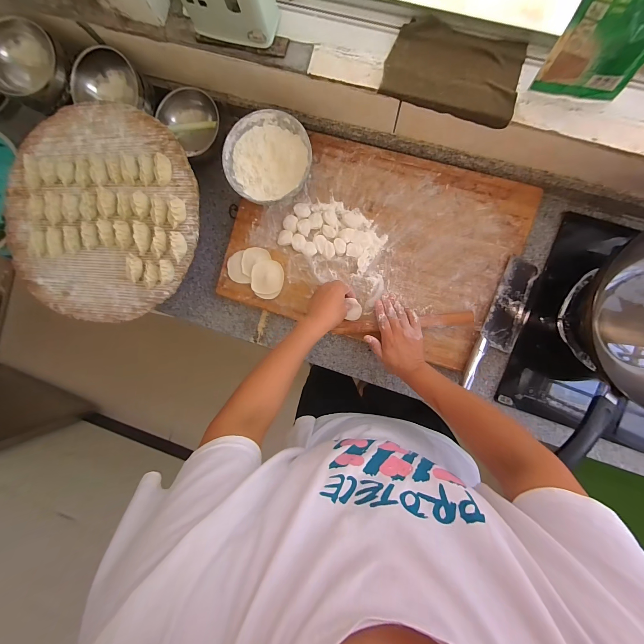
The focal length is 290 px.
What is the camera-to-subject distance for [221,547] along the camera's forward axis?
0.742 feet

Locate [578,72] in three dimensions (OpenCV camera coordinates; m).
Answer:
(0.360, -0.351, 0.403)

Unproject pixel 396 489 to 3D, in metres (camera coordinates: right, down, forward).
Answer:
(0.078, 0.177, 0.304)

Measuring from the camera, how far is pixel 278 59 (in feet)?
1.567

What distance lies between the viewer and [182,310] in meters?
0.692

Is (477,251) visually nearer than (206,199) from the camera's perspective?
Yes

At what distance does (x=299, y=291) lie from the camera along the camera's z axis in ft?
2.048

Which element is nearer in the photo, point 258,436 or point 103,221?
point 258,436

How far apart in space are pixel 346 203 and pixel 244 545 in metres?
0.578

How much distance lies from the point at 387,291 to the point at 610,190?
1.438 feet

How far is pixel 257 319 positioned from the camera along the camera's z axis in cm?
66.6

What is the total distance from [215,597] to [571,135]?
2.302 ft

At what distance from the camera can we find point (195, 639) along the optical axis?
0.580 feet

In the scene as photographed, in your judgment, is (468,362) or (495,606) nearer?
(495,606)

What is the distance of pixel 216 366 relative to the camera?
203.7 centimetres

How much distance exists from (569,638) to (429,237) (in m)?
0.552

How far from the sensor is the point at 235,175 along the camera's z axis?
575mm

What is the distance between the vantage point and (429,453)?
482 millimetres

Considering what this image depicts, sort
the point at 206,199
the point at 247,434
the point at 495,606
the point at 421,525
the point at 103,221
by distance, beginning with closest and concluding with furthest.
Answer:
1. the point at 495,606
2. the point at 421,525
3. the point at 247,434
4. the point at 103,221
5. the point at 206,199

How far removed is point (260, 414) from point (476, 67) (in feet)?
2.086

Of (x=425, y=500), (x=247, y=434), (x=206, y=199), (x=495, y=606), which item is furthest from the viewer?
(x=206, y=199)

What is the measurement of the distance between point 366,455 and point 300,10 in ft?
2.257

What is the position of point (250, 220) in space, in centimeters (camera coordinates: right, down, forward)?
(-15.6, -22.3, 62.8)
